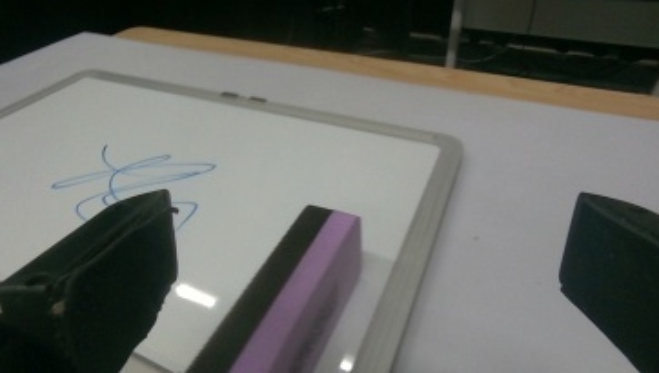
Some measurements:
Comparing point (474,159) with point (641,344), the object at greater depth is point (474,159).
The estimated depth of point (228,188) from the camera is 296 mm.
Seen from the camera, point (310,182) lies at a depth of 297 mm.
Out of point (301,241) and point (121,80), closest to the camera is point (301,241).
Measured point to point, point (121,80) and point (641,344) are 501 mm apart.
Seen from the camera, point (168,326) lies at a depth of 213 mm.
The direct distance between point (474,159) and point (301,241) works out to 193 mm.
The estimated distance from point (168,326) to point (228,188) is 112 mm.
